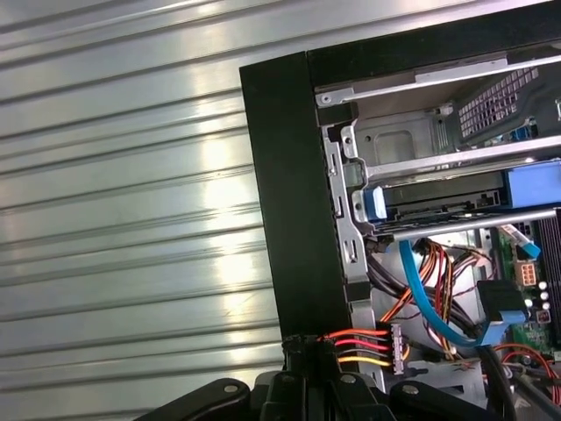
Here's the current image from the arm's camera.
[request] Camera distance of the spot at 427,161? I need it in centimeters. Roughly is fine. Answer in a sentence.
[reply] The spot at 427,161 appears at a camera distance of 19 centimeters.
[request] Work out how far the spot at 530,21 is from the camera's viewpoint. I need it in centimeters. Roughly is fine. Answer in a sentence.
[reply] Seen from the camera, the spot at 530,21 lies at a depth of 16 centimeters.
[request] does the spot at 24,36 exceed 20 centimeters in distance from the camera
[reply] yes
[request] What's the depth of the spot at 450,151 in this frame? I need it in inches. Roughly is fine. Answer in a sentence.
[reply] Along the camera's viewing axis, the spot at 450,151 is 13 inches out.
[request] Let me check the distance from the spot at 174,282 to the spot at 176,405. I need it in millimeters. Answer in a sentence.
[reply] The spot at 176,405 lies at a distance from the spot at 174,282 of about 289 millimeters.
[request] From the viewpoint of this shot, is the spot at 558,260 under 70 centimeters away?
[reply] yes
